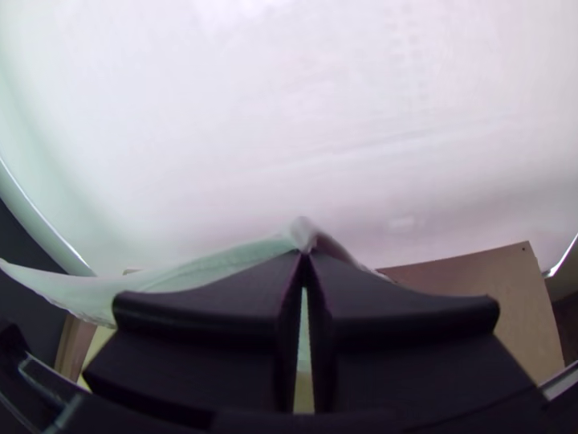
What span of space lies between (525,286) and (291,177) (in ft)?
1.62

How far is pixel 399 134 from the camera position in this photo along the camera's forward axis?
36.7 centimetres

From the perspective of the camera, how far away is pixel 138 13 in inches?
10.90

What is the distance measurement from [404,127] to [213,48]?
292 millimetres

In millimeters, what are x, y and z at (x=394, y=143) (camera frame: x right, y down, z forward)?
(157, -107, 379)

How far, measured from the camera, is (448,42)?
9.93 inches

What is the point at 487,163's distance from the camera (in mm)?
367

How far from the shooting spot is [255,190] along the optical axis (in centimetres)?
49.5

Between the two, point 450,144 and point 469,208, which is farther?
point 469,208

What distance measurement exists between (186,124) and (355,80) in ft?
0.90

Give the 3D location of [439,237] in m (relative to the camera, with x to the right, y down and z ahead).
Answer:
(0.302, 0.049, 0.499)

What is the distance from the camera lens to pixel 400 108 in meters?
0.34

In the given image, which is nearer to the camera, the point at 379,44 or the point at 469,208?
the point at 379,44

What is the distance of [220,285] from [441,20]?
1.197 ft

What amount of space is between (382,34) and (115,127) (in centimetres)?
49.2

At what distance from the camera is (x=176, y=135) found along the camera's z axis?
436 mm

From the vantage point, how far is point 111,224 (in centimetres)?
69.4

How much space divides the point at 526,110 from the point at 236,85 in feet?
1.47

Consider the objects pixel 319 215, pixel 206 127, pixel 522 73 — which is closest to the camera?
pixel 522 73

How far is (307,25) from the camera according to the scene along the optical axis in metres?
0.28

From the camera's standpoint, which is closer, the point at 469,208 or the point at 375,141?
the point at 375,141

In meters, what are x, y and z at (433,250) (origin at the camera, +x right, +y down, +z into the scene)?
(0.304, 0.078, 0.527)

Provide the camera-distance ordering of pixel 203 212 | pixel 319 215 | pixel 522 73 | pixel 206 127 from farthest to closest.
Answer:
pixel 203 212, pixel 319 215, pixel 206 127, pixel 522 73
